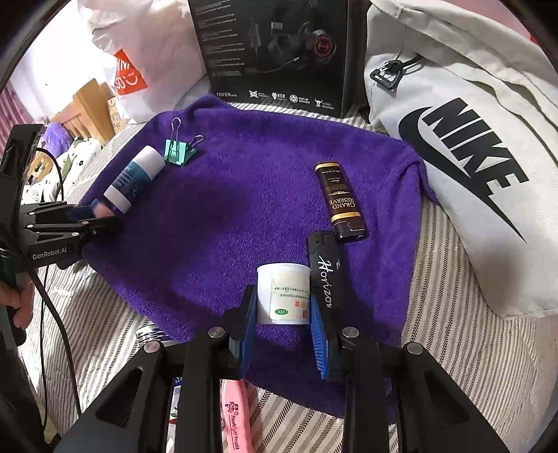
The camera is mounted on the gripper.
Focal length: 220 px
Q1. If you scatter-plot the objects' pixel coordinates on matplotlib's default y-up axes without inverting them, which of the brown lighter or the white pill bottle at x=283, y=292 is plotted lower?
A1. The brown lighter

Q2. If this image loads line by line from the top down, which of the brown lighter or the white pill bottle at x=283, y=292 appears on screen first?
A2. The brown lighter

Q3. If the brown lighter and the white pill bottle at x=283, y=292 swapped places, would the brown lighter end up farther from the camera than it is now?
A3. No

